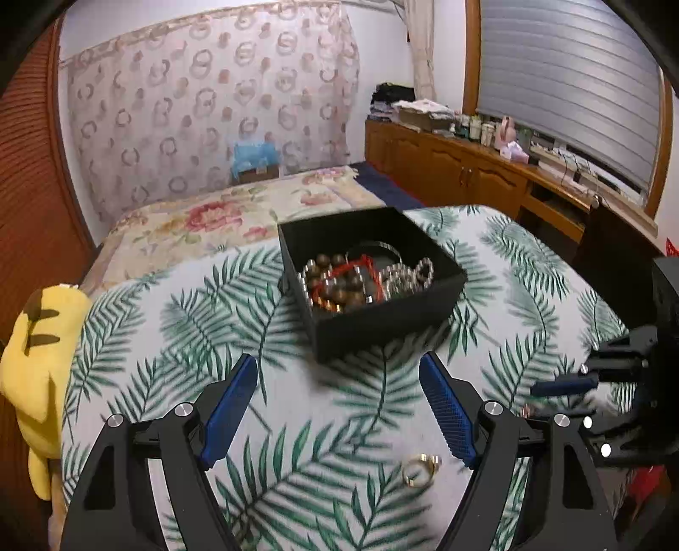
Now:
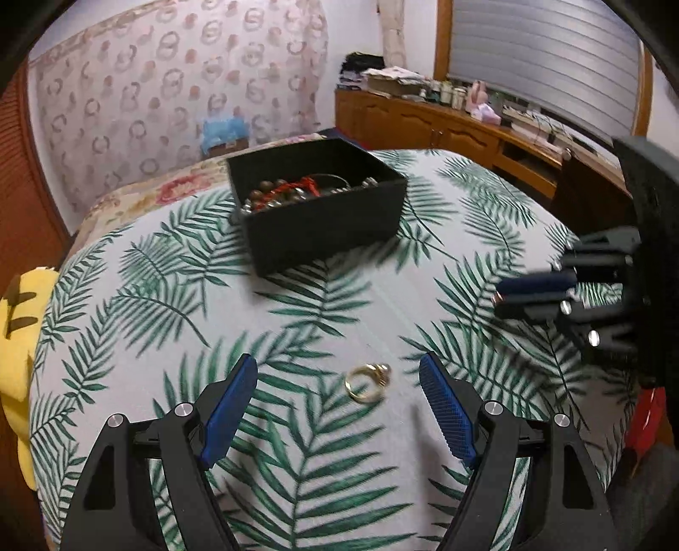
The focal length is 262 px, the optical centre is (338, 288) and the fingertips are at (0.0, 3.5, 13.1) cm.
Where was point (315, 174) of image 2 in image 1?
[368, 242]
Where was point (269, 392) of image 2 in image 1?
[335, 477]
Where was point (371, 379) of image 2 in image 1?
[424, 468]
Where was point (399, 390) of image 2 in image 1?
[445, 476]
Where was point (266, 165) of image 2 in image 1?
[320, 233]
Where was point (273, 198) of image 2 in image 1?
[331, 277]
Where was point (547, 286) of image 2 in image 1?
[573, 389]
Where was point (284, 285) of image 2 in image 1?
[343, 372]
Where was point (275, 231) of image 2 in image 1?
[343, 329]
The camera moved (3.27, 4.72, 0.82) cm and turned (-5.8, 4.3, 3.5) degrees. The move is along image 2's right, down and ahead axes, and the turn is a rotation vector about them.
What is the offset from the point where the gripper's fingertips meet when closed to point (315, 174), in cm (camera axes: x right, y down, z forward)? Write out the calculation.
Same point in image 1: (368, 242)
Lens distortion: too large to triangulate
Depth ≈ 27.4 cm
Right of the camera ≈ -2.6 cm
Down from the camera ≈ -12.9 cm
From the fingertips = (right, down, depth) - fingertips = (-2.6, -12.9, 27.4) - (0.0, 3.5, 13.1) = (-2.6, -16.4, 14.3) cm
Between the fingers? no
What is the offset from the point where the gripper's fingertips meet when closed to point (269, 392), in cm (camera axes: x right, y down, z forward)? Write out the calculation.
Same point in image 1: (335, 477)
Lens distortion: too large to triangulate
Depth ≈ 13.4 cm
Right of the camera ≈ -3.9 cm
Down from the camera ≈ 5.8 cm
From the fingertips = (right, down, depth) - fingertips = (-3.9, 5.8, 13.4) - (0.0, 3.5, 13.1) = (-3.9, 2.3, 0.3) cm
Between the fingers? no
